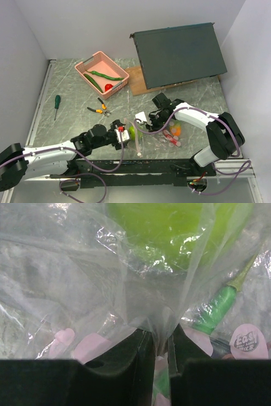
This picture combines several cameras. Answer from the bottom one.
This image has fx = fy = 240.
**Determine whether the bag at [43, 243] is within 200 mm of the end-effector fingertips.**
Yep

